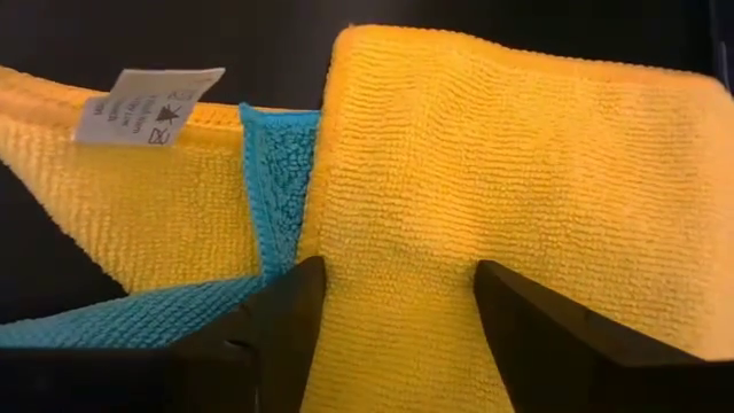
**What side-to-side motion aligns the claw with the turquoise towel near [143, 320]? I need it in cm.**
Left by 7 centimeters.

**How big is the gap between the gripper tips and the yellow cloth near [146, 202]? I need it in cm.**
Approximately 8 centimeters.

